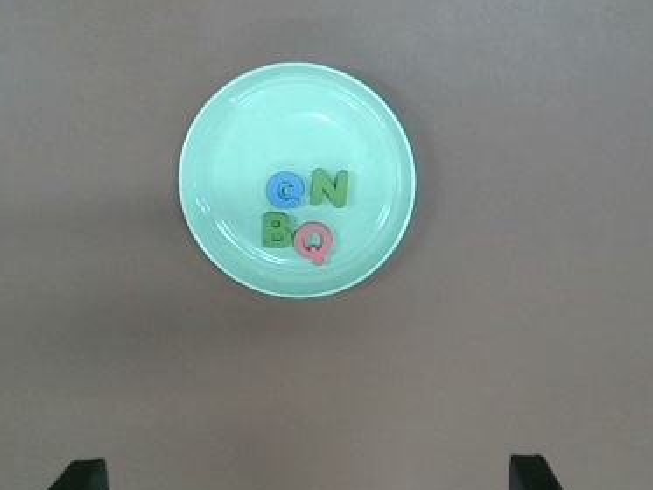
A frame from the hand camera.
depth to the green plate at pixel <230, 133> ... 58 cm.
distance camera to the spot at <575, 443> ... 63 cm.
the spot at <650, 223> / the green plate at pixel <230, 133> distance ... 37 cm.
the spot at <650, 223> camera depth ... 58 cm.
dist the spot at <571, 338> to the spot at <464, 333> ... 10 cm.
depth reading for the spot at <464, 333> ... 61 cm.
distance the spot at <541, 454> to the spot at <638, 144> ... 30 cm.
